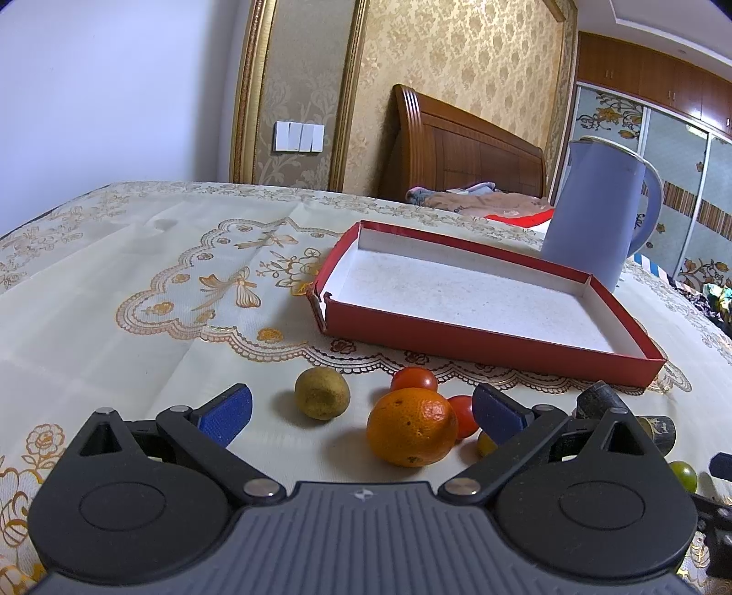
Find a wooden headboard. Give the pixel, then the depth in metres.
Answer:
[458, 156], 1.415 metres

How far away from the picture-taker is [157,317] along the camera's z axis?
0.23 m

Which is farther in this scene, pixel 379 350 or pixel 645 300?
pixel 645 300

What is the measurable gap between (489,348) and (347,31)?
108.7cm

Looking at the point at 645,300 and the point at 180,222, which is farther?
the point at 645,300

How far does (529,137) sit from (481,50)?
0.96m

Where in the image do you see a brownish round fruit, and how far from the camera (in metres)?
(321, 392), 0.170 metres

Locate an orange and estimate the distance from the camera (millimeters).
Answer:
(412, 428), 140 millimeters

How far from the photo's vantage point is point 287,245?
0.38 meters

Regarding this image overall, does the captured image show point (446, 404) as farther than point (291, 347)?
No

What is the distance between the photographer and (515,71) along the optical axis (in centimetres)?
163.1

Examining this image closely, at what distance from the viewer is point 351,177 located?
1.18m

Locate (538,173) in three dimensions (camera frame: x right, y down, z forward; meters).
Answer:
(1.319, -0.982, 2.193)

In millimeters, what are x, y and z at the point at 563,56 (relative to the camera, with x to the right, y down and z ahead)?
(1692, -2091, 1937)

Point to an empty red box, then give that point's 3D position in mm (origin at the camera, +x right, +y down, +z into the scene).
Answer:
[481, 341], at (81, 25, 224)

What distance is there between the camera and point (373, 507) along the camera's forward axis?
0.06 metres

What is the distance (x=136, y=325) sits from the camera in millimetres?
215

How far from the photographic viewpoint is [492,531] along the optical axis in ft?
0.15

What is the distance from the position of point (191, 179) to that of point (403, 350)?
2.888ft

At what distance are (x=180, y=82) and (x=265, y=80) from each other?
237 mm

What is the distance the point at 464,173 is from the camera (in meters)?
1.48
